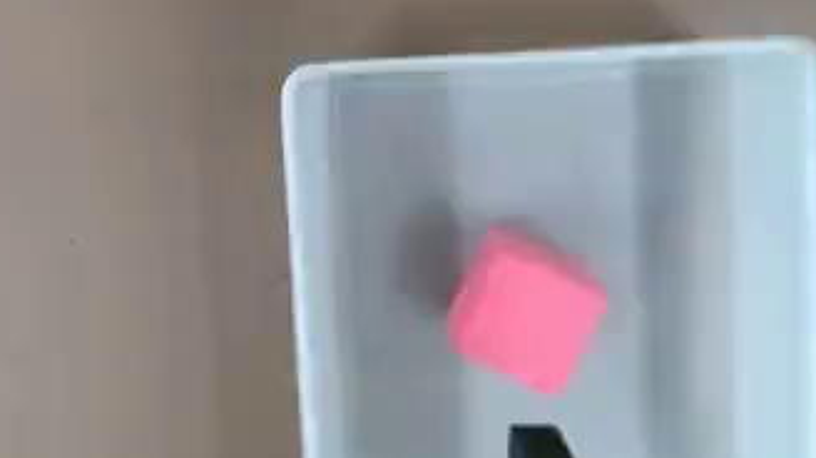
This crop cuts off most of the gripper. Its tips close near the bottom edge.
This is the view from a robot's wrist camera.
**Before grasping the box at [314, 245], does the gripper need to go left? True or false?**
False.

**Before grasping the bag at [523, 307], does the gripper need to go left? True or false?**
False.

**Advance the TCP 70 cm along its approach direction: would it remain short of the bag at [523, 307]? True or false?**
False.

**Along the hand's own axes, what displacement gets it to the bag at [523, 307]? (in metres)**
right 0.12, down 0.09 and forward 0.32

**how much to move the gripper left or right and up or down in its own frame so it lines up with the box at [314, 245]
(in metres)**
right 0.02 and down 0.06

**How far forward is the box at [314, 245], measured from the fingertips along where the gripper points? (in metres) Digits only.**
0.32

